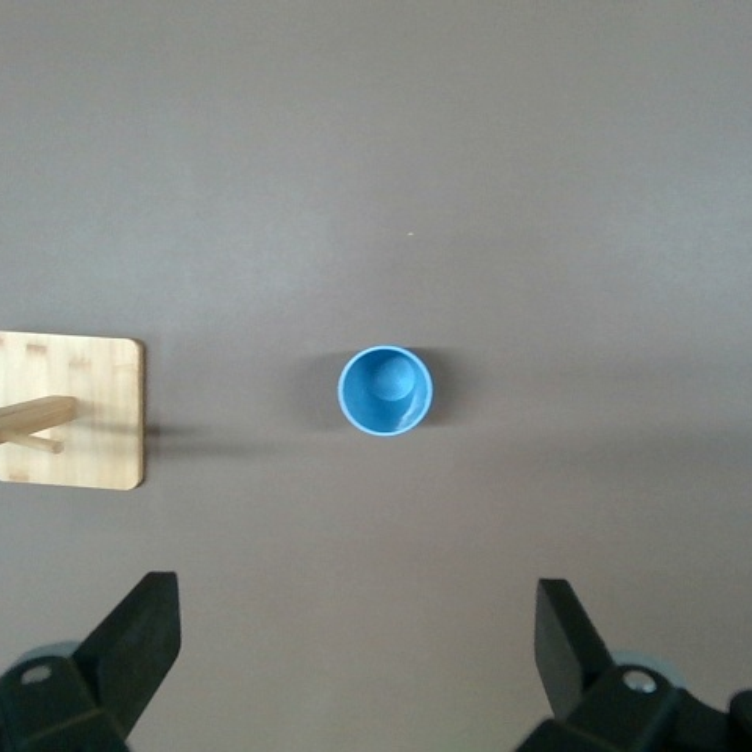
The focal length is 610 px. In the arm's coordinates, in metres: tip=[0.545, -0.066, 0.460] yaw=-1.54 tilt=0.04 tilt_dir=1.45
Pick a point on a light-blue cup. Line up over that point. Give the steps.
Light-blue cup: at (386, 384)
Spot straight below the gripper: (403, 410)
Gap right in the picture ≈ -0.017 m
Gap up in the picture ≈ 0.024 m
Picture right, in the arm's axes = (cos(yaw), sin(yaw)) = (cos(-1.54), sin(-1.54)) = (0.031, -1.000)
Picture up, in the arm's axes = (-sin(yaw), cos(yaw)) = (1.000, 0.031)
Move = gap right × picture right + gap up × picture up = -0.017 × (0.031, -1.000) + 0.024 × (1.000, 0.031) = (0.023, 0.018) m
Target = tip + move = (0.545, -0.066) + (0.023, 0.018) = (0.568, -0.048) m
Distance to move = √(0.023² + 0.018²) = 0.029 m
Already lined up (within 0.02 m)? 0.029 ≥ 0.02, so no
